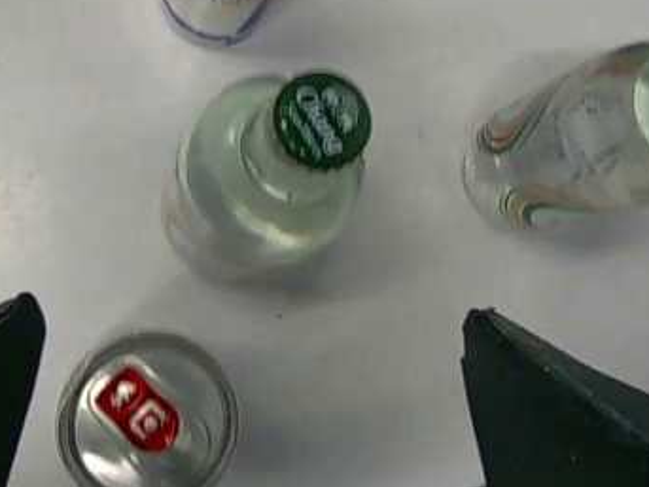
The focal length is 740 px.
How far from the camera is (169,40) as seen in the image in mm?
354

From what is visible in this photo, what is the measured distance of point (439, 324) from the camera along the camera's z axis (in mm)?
379

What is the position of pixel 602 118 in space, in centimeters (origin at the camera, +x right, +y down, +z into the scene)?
(10.4, -4.7, 28.4)

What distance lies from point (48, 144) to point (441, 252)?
20.0cm

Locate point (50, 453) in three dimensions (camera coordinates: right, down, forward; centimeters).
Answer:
(-12.1, 9.2, 31.9)

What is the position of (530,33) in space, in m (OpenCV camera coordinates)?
(0.113, -0.116, 0.413)

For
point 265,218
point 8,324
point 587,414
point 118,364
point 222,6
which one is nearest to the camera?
point 587,414

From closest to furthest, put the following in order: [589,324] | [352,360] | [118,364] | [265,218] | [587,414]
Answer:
[587,414], [118,364], [265,218], [352,360], [589,324]

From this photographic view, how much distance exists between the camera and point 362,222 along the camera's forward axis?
14.67 inches

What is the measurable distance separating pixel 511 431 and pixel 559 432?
0.067ft

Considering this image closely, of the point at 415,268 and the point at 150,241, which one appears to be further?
the point at 415,268

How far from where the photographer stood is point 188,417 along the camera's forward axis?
20.8cm

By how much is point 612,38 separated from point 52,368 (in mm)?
349

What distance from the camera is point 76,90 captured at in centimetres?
33.9

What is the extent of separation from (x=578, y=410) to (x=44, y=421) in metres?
0.28

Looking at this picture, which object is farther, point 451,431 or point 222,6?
point 451,431

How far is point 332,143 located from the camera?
0.19m

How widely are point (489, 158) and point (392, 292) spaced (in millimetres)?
80

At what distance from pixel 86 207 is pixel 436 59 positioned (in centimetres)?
19.6

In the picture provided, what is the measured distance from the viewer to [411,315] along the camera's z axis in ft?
1.23

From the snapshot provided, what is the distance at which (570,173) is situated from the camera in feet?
1.00

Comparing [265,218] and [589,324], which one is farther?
[589,324]

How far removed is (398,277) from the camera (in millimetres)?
375
